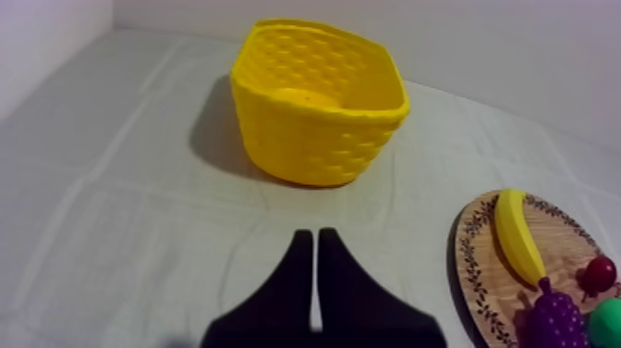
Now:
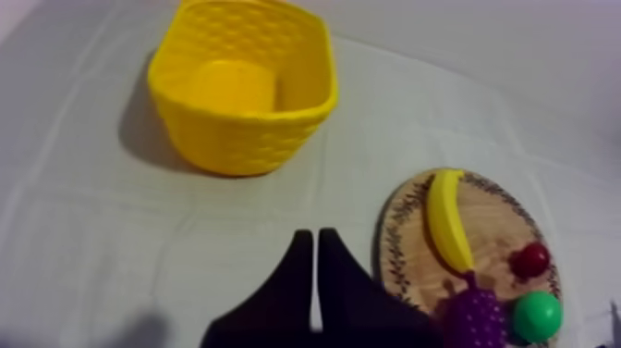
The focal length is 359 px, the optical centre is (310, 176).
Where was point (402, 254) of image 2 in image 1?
[477, 264]
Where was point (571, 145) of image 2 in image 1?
[619, 178]
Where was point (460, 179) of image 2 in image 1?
[523, 198]
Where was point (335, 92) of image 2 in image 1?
[408, 100]
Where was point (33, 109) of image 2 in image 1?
[100, 117]
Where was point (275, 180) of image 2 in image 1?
[348, 193]
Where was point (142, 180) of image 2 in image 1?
[213, 185]
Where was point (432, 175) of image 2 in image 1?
[497, 195]
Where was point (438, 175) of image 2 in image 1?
[502, 194]
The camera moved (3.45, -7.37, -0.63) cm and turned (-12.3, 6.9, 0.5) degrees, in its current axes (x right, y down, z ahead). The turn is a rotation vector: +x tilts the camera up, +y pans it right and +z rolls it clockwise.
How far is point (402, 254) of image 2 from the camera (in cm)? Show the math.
In image 1: (477, 264)
Lens distortion: too large to triangulate
Depth by eye ~ 39.6 cm
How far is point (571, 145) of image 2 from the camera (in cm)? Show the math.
In image 1: (619, 178)
Lens distortion: too large to triangulate
Depth by eye ~ 75.3 cm
